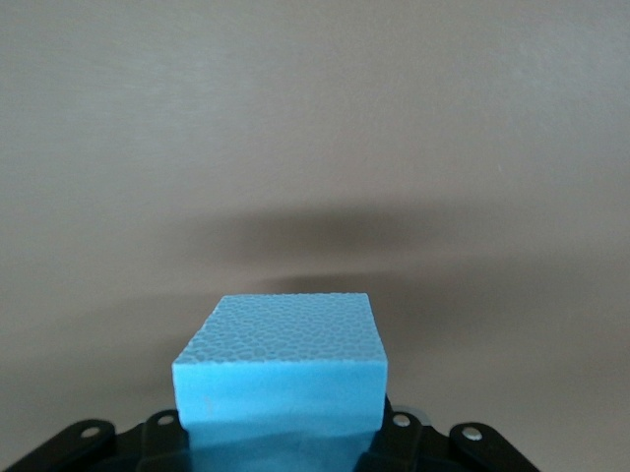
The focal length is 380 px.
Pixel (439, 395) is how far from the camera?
25.8 cm.
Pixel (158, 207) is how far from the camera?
20.8 cm.
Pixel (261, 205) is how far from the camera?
21.5 cm.
